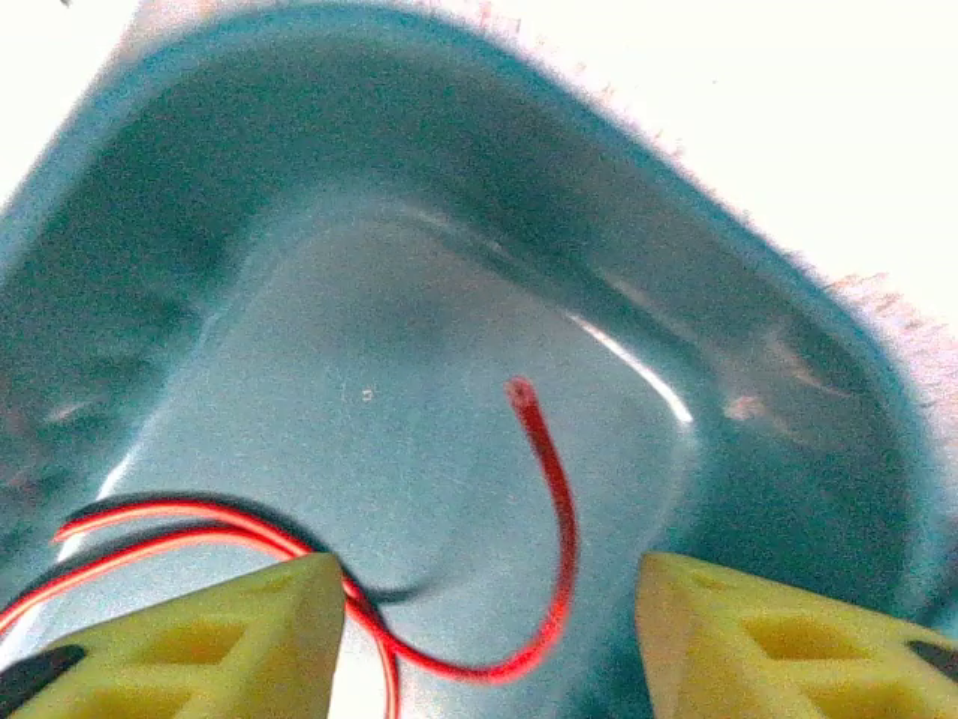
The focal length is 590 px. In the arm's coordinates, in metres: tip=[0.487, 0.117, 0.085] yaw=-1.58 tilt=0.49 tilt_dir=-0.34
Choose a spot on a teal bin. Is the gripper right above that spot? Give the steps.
Teal bin: pixel (294, 243)
Where the gripper would land: (449, 498)
Error right in the image ≈ -0.039 m
Error up in the image ≈ 0.065 m
Image right, in the arm's axes = (cos(yaw), sin(yaw)) = (cos(-1.58), sin(-1.58)) = (-0.009, -1.000)
Image up, in the arm's axes = (-sin(yaw), cos(yaw)) = (1.000, -0.009)
Move = error right × image right + error up × image up = -0.039 × (-0.009, -1.000) + 0.065 × (1.000, -0.009) = (0.065, 0.038) m
Goal = tip + move = (0.487, 0.117) + (0.065, 0.038) = (0.552, 0.155) m
Distance to move = √(0.065² + 0.038²) = 0.075 m
Lined up (within 0.02 m)? 0.075 ≥ 0.02, so no
